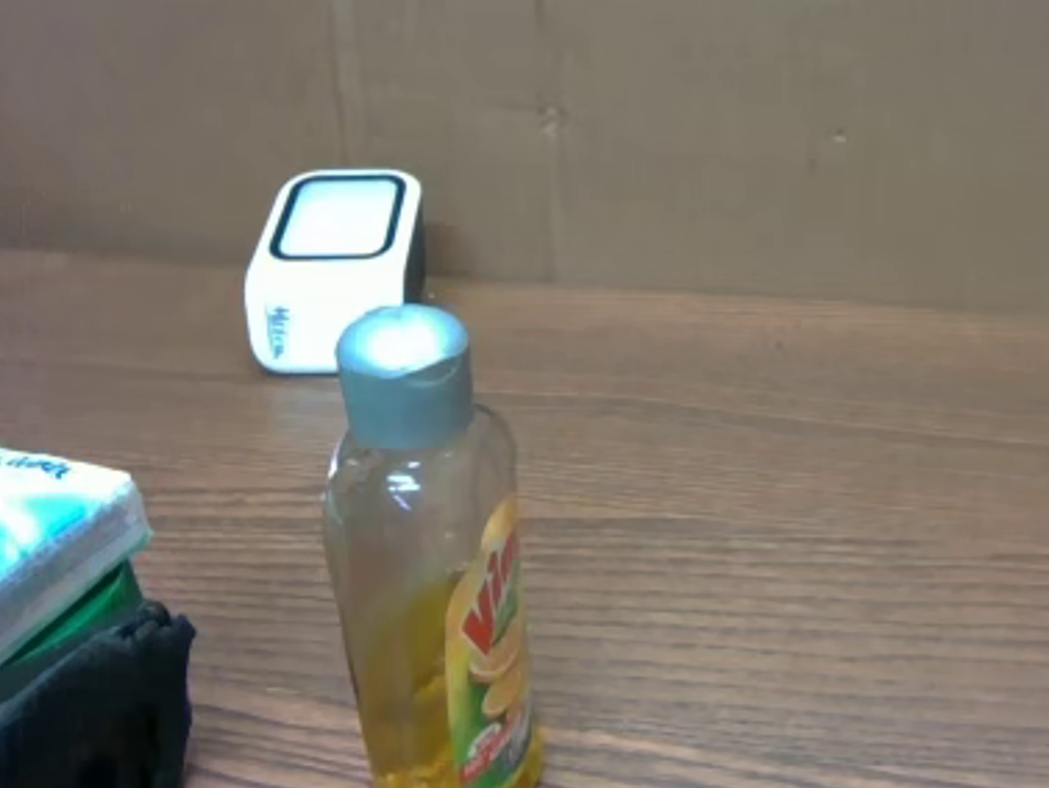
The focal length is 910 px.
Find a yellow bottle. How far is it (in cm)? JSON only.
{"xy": [418, 505], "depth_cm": 21.5}
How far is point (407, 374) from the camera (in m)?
0.20
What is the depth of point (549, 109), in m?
0.60
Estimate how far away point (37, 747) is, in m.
0.07
